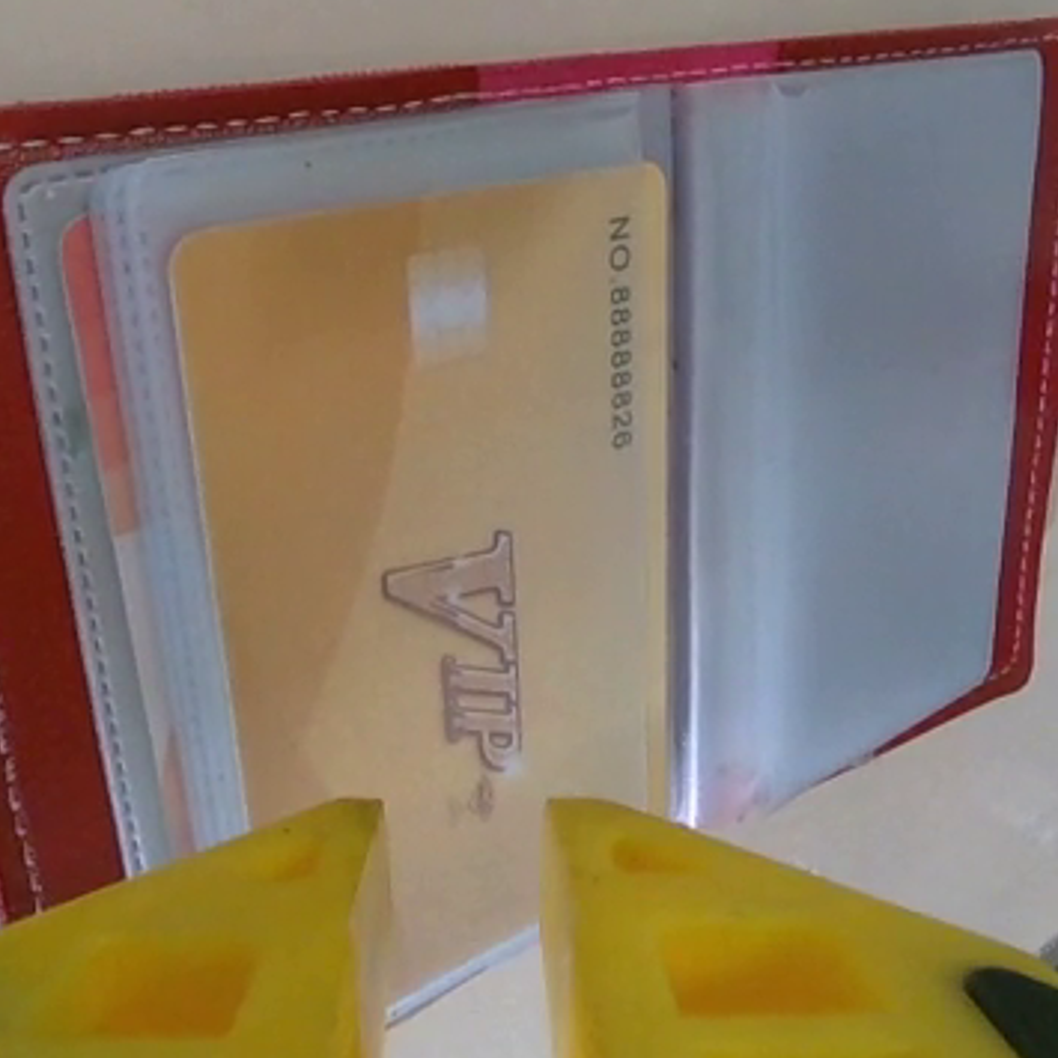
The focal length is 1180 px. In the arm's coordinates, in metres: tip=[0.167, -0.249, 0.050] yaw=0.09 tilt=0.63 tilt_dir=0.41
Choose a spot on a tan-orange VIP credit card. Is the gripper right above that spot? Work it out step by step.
Tan-orange VIP credit card: at (415, 514)
Where the gripper would land: (331, 741)
Error right in the image ≈ 0.010 m
Error up in the image ≈ 0.021 m
Image right, in the arm's axes = (cos(yaw), sin(yaw)) = (cos(0.09), sin(0.09)) = (0.996, 0.090)
Image up, in the arm's axes = (-sin(yaw), cos(yaw)) = (-0.090, 0.996)
Move = error right × image right + error up × image up = 0.010 × (0.996, 0.090) + 0.021 × (-0.090, 0.996) = (0.008, 0.022) m
Goal = tip + move = (0.167, -0.249) + (0.008, 0.022) = (0.175, -0.227) m
Distance to move = √(0.008² + 0.022²) = 0.023 m
Lined up (within 0.02 m)? 0.023 ≥ 0.02, so no
